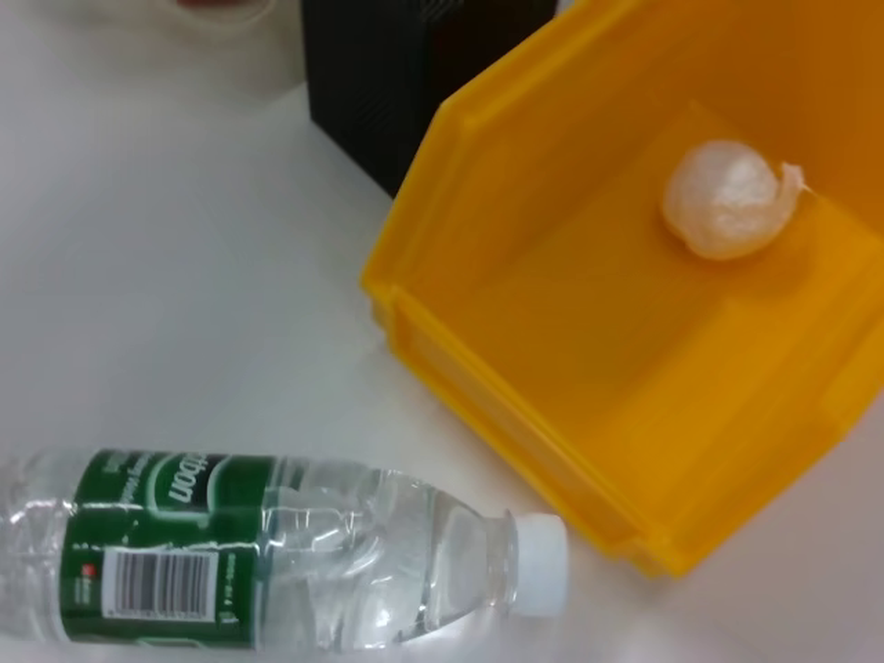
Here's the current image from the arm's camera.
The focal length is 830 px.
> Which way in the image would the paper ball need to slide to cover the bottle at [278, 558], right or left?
left
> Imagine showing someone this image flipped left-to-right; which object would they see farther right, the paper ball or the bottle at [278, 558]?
the bottle
